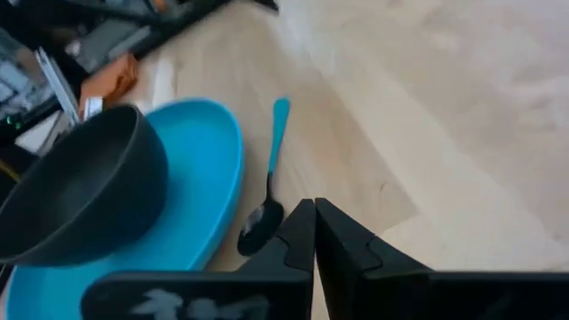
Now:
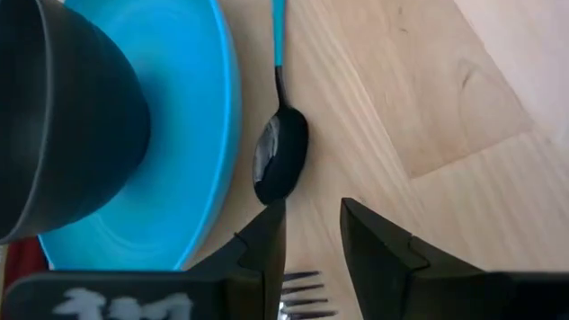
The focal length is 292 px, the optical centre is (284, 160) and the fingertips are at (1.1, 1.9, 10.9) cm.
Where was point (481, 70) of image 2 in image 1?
[389, 183]
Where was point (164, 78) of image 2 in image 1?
[187, 171]
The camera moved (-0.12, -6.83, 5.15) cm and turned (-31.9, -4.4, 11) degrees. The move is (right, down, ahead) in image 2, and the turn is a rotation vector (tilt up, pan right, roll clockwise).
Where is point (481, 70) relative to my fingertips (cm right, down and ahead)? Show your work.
In image 1: (389, 183)
Lens distortion: small
Without the rotation = (389, 183) rotated by (31.9, 4.4, -11) degrees = (419, -22)
Shift in y = -22 - 70 = -92 px
Pixels from centre = -22 - 160 = -182 px
Depth = (focal length * move down - pixels from centre * move ahead) / shift = (292 * (-6.83) - (-182) * 5.15) / (-92) = (-1994.36 - (-937.3)) / (-92) = -1057.06 / (-92) = 11.5 cm
Right of the camera = (x - centre x) * depth / focal length = (481 - 284) * 11.5 / 292 = 7.8 cm
Down from the camera = (y - centre y) * depth / focal length = (70 - 160) * 11.5 / 292 = -3.5 cm
From the fingertips = (right, down, depth) - fingertips = (7.8, -3.5, 11.5) - (1.1, 1.9, 10.9) = (6.7, -5.4, 0.6) cm
Between the fingers? no
